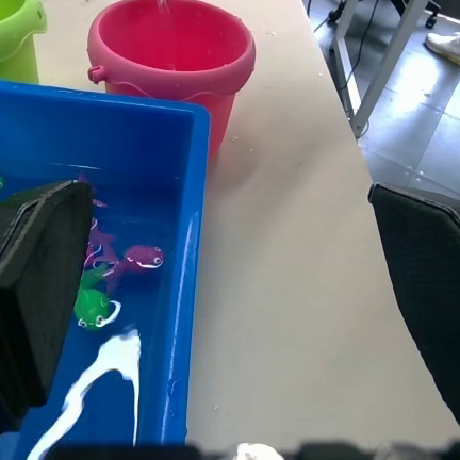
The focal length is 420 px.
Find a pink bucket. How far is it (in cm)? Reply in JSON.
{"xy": [190, 52], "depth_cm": 33.6}
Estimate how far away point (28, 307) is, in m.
0.06
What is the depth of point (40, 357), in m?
0.07
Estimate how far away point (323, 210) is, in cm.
33.4
